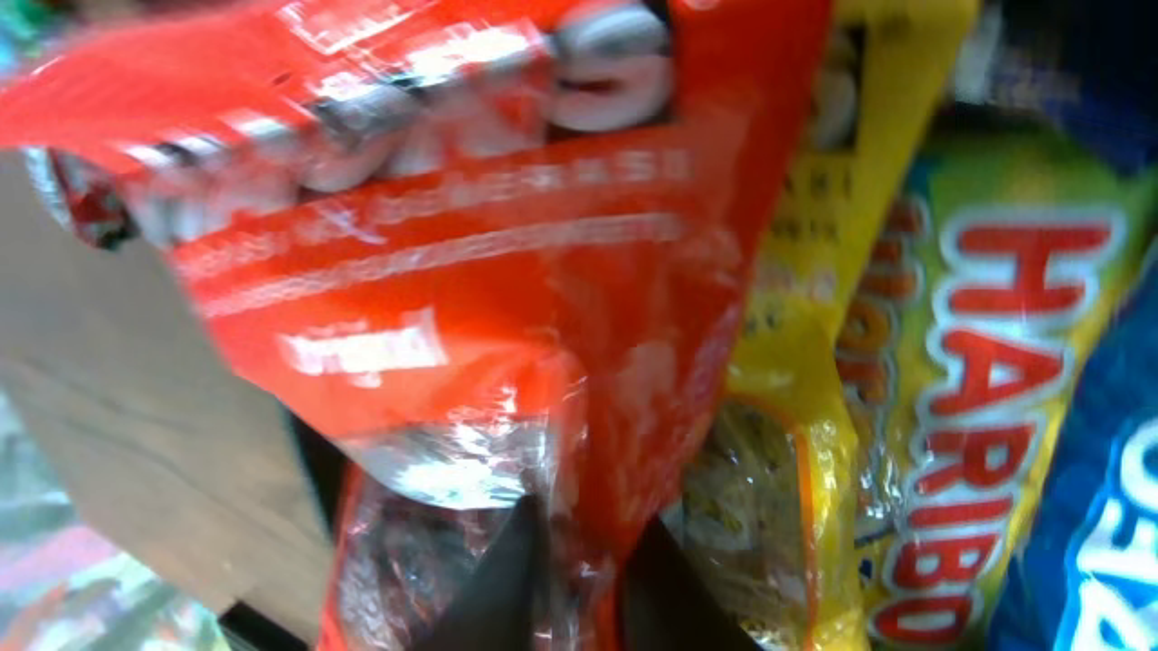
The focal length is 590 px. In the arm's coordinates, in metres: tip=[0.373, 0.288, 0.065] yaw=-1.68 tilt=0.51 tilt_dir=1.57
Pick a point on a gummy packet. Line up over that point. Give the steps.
Gummy packet: at (1015, 237)
Where the gripper would land: (713, 341)
Error right in the image ≈ 0.053 m
Error up in the image ≈ 0.042 m
Image right, in the arm's axes = (cos(yaw), sin(yaw)) = (cos(-1.68), sin(-1.68)) = (-0.109, -0.994)
Image up, in the arm's axes = (-sin(yaw), cos(yaw)) = (0.994, -0.109)
Move = error right × image right + error up × image up = 0.053 × (-0.109, -0.994) + 0.042 × (0.994, -0.109) = (0.036, -0.057) m
New position = tip + move = (0.373, 0.288) + (0.036, -0.057) = (0.409, 0.231) m
Length of the move = √(0.036² + (-0.057)²) = 0.067 m
Lined up before the move (within 0.02 m)? 0.067 ≥ 0.02, so no
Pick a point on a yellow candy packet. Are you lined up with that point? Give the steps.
Yellow candy packet: at (769, 487)
Where the gripper would land: (713, 341)
Error right in the image ≈ 0.025 m
Error up in the image ≈ -0.001 m
Image right, in the arm's axes = (cos(yaw), sin(yaw)) = (cos(-1.68), sin(-1.68)) = (-0.109, -0.994)
Image up, in the arm's axes = (-sin(yaw), cos(yaw)) = (0.994, -0.109)
Move = error right × image right + error up × image up = 0.025 × (-0.109, -0.994) + (-0.001) × (0.994, -0.109) = (-0.004, -0.025) m
New position = tip + move = (0.373, 0.288) + (-0.004, -0.025) = (0.369, 0.263) m
Length of the move = √((-0.004)² + (-0.025)²) = 0.025 m
Lined up (within 0.02 m)? 0.025 ≥ 0.02, so no
